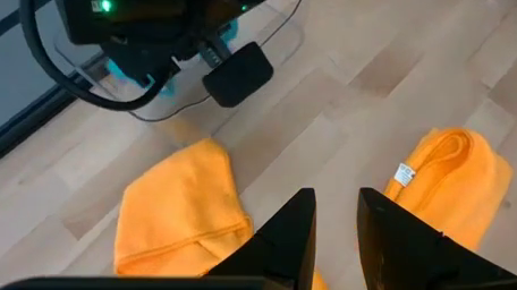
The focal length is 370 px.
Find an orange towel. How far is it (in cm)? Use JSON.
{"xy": [184, 222], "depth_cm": 37.4}
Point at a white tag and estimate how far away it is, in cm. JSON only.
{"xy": [404, 175], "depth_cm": 39.3}
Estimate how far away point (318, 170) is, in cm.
42.6
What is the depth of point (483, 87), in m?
0.464
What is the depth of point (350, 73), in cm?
47.3
